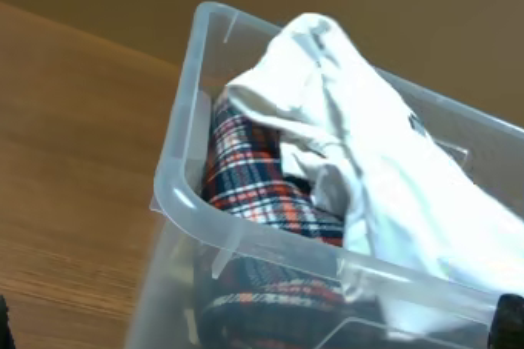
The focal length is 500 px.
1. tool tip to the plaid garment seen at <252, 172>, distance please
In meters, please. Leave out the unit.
0.205
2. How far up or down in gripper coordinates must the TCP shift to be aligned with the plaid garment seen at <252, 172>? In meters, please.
down: 0.076
